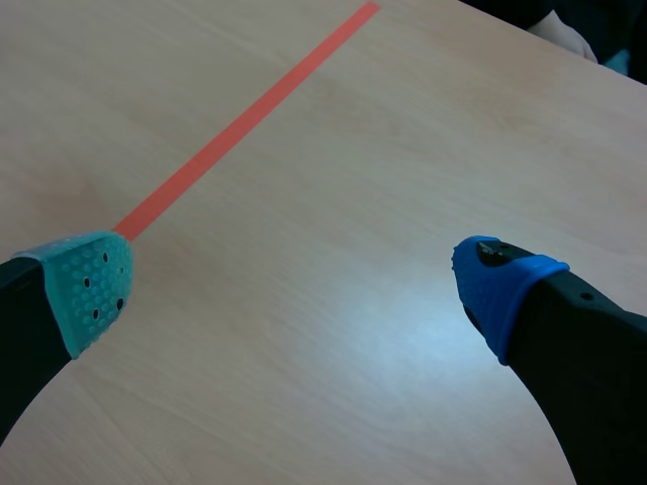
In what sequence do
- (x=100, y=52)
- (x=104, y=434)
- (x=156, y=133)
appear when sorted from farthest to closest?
(x=100, y=52) → (x=156, y=133) → (x=104, y=434)

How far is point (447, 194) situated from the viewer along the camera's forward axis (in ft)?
1.23

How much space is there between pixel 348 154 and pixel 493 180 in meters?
0.15

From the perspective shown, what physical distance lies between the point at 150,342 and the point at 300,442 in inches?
4.95

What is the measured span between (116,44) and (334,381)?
408 mm

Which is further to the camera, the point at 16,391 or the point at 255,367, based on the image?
the point at 255,367

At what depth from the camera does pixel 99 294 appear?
97mm

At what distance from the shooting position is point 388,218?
355 millimetres

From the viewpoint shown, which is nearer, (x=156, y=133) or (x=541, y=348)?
(x=541, y=348)

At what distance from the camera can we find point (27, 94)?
0.37m

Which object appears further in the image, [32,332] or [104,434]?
[104,434]

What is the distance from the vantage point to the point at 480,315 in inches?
3.86

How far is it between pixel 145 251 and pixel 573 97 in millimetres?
502

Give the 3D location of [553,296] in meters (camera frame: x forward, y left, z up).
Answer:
(0.076, -0.043, -0.011)

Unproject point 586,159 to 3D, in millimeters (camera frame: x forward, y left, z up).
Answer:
(423, -278, 88)

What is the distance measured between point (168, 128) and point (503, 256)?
1.178ft

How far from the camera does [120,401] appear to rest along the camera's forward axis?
258mm

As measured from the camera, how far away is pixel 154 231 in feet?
1.05

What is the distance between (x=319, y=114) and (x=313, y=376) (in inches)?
10.14

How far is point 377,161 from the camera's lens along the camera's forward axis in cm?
38.5

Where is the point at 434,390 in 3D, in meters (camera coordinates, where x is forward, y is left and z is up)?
(0.287, -0.076, -0.110)

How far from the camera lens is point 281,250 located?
0.33 meters

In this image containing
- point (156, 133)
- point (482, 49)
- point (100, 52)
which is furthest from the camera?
point (482, 49)
